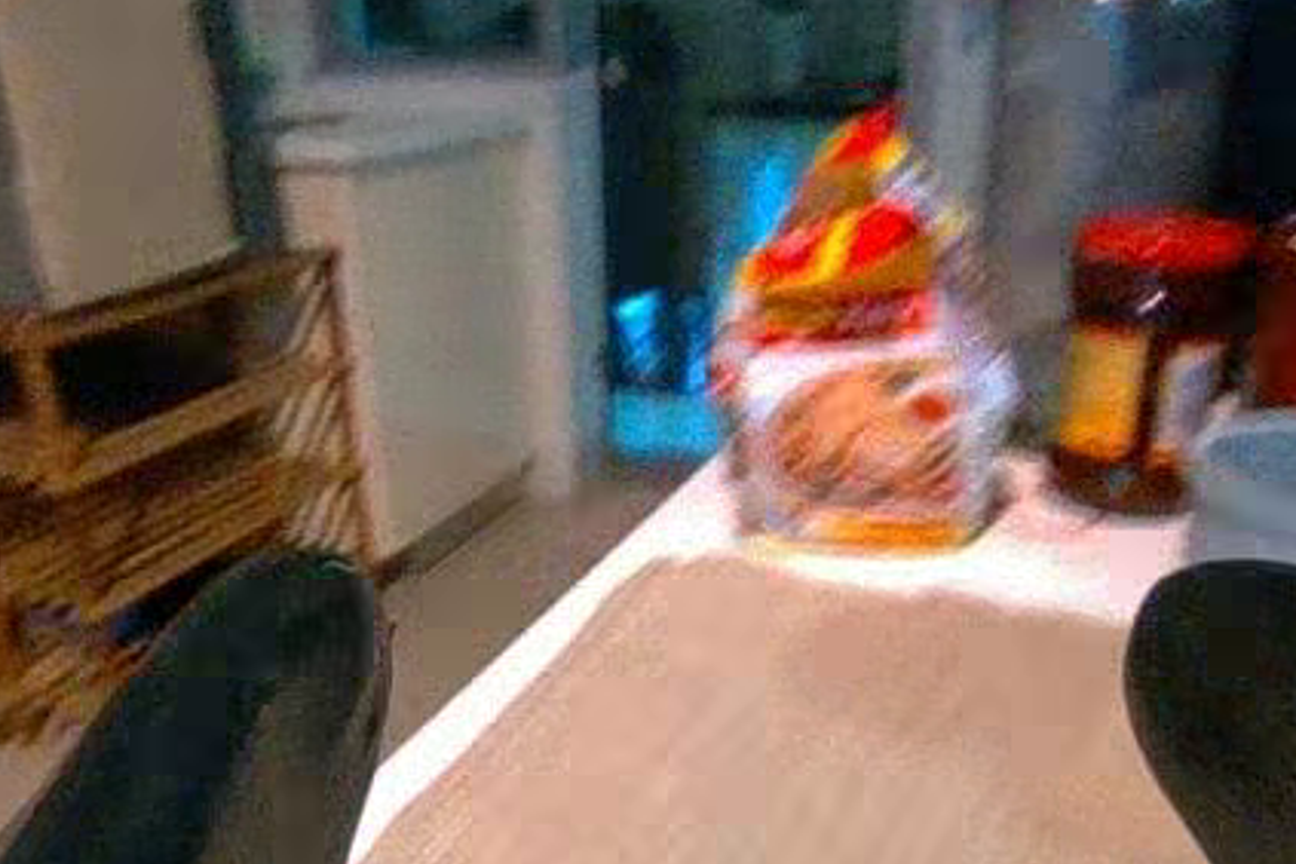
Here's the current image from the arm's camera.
| true length of the red-lidded jar | 11.1 centimetres. |
| the red-lidded jar grip opening | 5.3 centimetres. |
| camera-to-red-lidded jar distance | 43.9 centimetres. |
